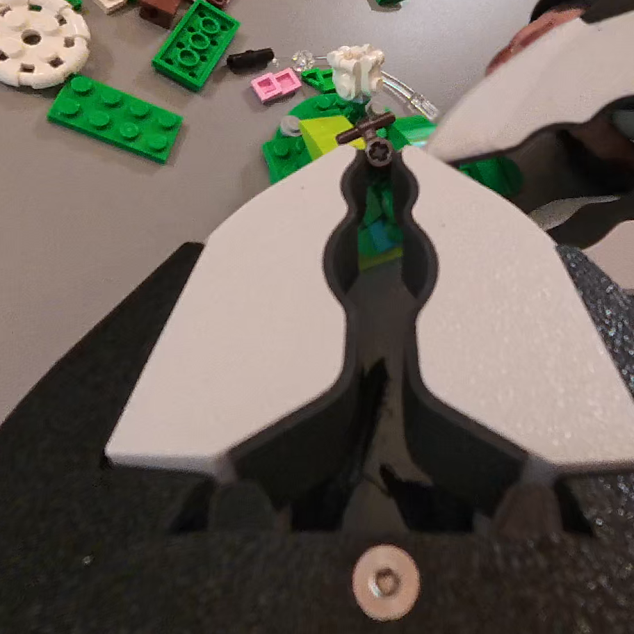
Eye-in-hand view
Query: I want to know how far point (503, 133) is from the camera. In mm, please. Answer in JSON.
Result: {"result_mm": 129}
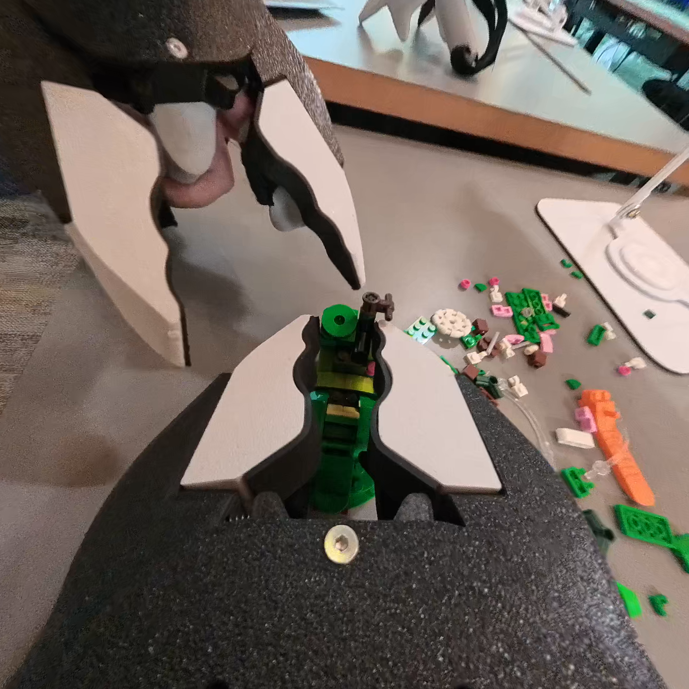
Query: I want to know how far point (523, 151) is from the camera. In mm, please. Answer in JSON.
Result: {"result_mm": 389}
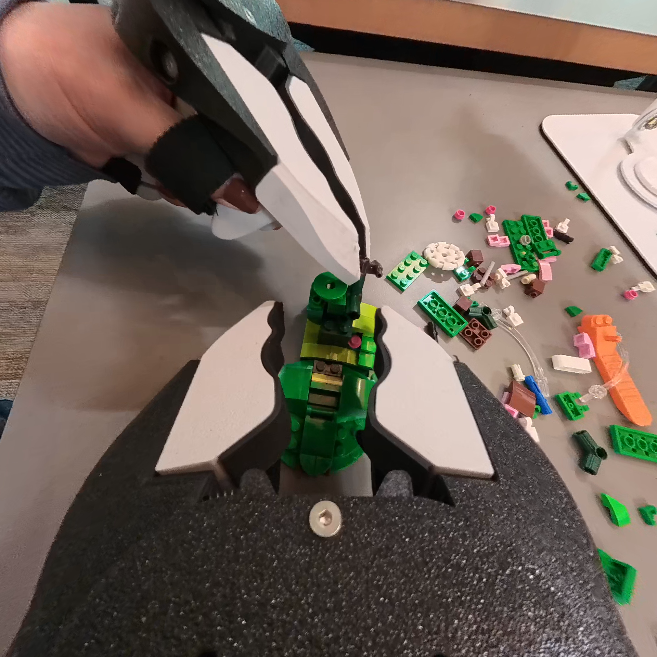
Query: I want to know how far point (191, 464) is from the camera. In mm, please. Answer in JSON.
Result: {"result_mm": 62}
